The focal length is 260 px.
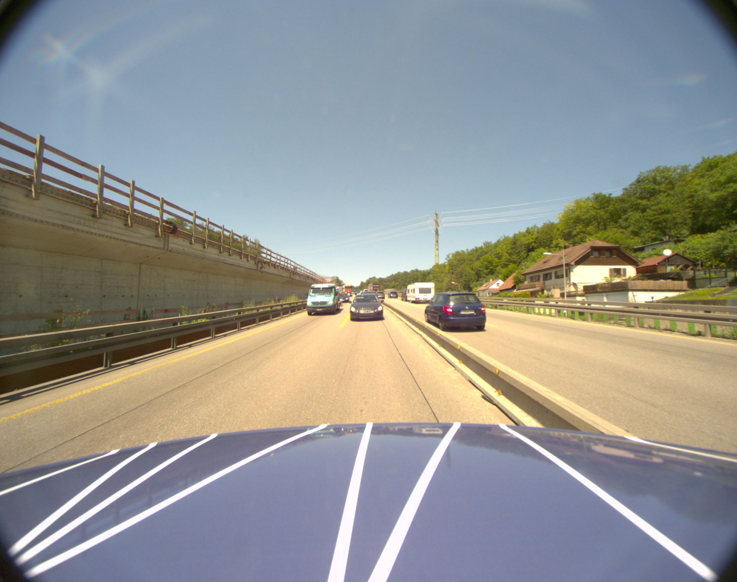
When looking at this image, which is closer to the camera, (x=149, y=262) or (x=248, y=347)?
(x=248, y=347)

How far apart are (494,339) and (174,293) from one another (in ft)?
49.3

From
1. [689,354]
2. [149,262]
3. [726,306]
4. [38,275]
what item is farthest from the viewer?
[726,306]

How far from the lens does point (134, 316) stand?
9.12 meters

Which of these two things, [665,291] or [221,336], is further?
[665,291]

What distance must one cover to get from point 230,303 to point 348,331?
11998mm

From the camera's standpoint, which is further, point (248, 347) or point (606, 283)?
point (606, 283)

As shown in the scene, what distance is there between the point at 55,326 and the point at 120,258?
13.7ft

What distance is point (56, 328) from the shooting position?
674 cm

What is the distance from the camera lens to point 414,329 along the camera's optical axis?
10.2m

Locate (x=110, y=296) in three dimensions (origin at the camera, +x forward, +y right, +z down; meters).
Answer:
(9.95, -9.98, 0.10)

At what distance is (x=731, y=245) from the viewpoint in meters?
29.7

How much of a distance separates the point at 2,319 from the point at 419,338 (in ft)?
38.5

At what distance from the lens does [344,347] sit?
7.90 metres

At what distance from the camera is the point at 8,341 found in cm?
709

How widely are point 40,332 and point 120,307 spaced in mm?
4147

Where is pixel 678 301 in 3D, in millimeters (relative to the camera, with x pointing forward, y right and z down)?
(22414, 26740, 685)

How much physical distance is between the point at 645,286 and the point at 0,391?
42.9 meters

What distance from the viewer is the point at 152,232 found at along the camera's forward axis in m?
10.6

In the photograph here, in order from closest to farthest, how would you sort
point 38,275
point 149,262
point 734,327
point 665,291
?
1. point 734,327
2. point 38,275
3. point 149,262
4. point 665,291

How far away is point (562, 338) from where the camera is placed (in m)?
8.35

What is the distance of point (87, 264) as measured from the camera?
9105 mm

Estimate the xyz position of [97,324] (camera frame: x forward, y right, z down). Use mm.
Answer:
(9468, -9977, 1136)
